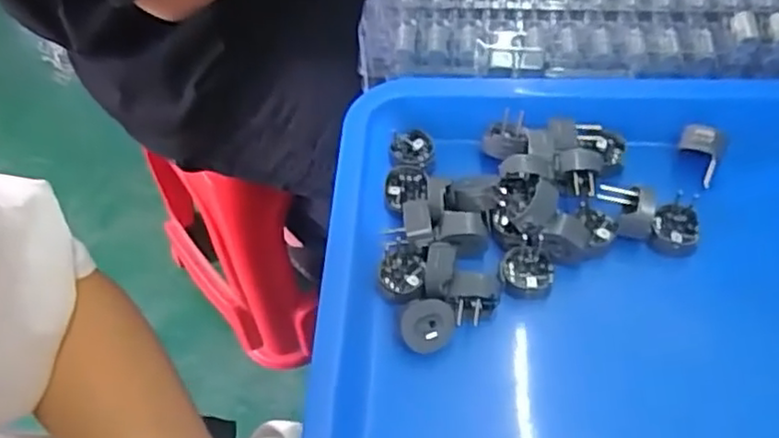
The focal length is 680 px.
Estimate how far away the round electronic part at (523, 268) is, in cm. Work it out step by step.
Edge pixels: (498, 271), (554, 271)
Physical span ≈ 2.9 cm
Apparent span = 554 − 498 = 56 px
Depth = focal length × physical span ÷ apparent span = 680 × 2.9 ÷ 56 = 35.2 cm
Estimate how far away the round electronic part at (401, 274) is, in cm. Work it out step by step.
Edge pixels: (401, 244), (401, 304)
Physical span ≈ 3.1 cm
Apparent span = 304 − 244 = 60 px
Depth = focal length × physical span ÷ apparent span = 680 × 3.1 ÷ 60 = 35.1 cm
